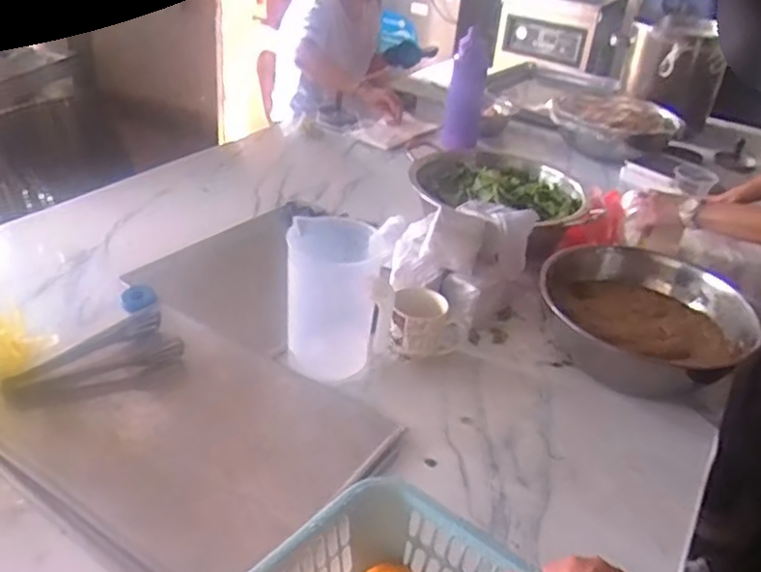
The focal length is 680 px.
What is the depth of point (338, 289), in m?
0.896
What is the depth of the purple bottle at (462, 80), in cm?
175.2
